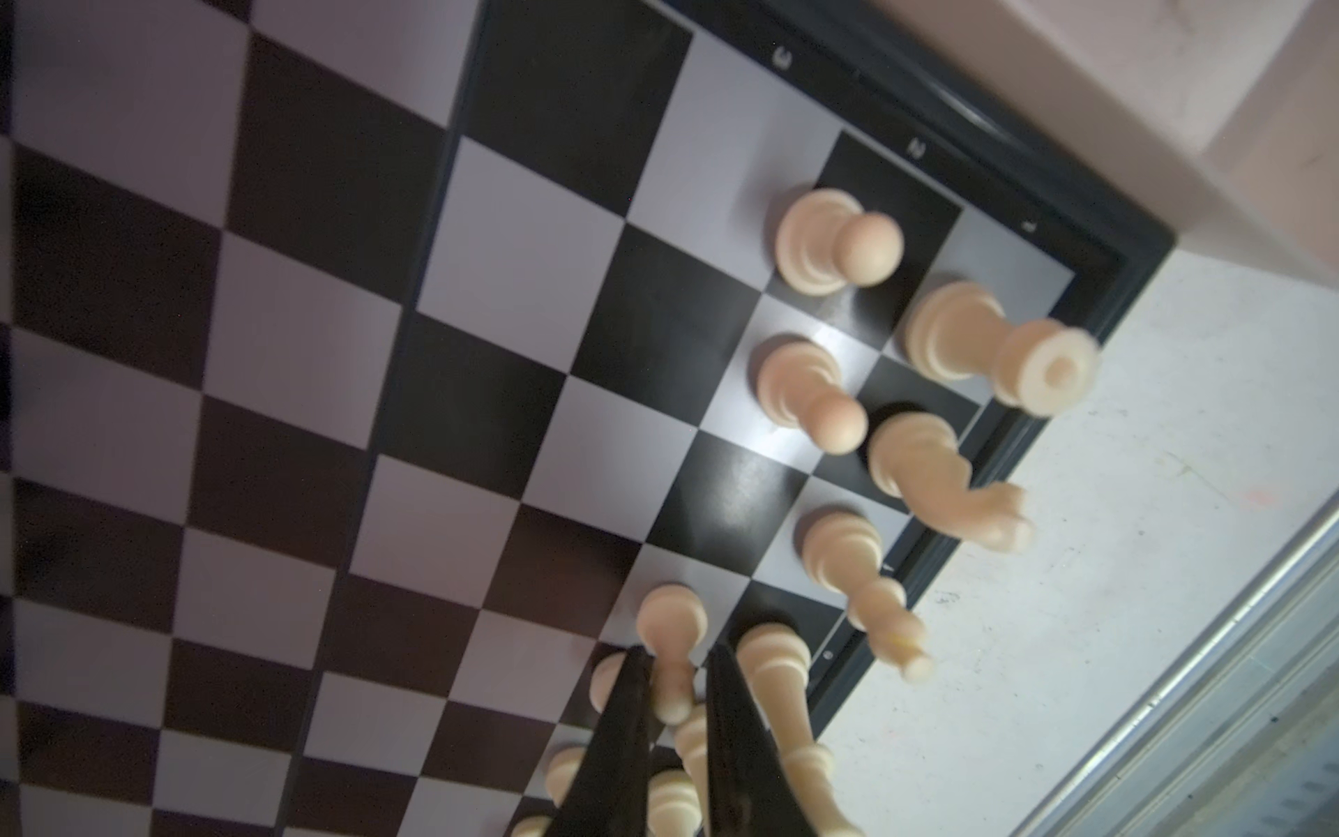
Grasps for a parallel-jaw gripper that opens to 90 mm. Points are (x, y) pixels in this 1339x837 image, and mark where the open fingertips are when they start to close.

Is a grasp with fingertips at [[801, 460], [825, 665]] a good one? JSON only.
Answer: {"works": false, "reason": "blocked"}

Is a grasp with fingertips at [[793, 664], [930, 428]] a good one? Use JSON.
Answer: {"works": false, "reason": "blocked"}

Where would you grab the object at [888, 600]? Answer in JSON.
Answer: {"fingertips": [[785, 532], [911, 590]]}

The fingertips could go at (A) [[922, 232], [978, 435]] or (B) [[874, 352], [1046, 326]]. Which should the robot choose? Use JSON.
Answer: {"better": "B", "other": "blocked"}

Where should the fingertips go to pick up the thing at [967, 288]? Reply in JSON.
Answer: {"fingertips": [[824, 407], [1100, 266]]}

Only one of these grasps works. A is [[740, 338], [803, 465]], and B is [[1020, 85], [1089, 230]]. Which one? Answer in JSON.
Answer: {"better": "A", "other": "misses"}

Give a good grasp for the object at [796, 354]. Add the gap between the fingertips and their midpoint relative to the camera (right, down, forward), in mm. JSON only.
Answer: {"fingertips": [[747, 354], [806, 451]], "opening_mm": 23, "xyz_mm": [20, -2, 88]}

